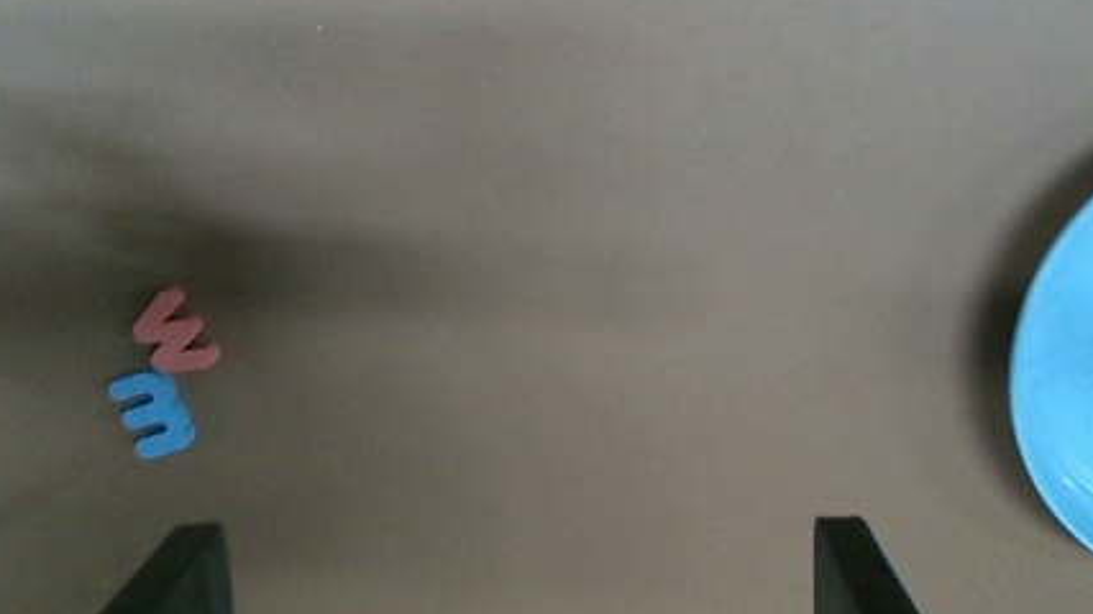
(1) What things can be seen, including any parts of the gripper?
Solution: Two small letters, a round blue dish, two dark gripper jaws
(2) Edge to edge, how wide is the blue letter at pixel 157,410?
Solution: 0.027 meters or so.
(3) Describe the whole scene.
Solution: A plain grey-brown surface is seen from above, with a red letter and a blue letter close together on the left. Part of a round, light blue dish shows at the right edge, and two dark gripper jaws reach in from the bottom. Soft shadows fall across the left side and beside the dish.
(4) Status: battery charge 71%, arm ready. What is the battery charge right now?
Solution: The battery charge is 71%.
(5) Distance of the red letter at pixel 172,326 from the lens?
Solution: Depth: 0.397 meters.
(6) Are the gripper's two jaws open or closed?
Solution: Open, spread wide apart
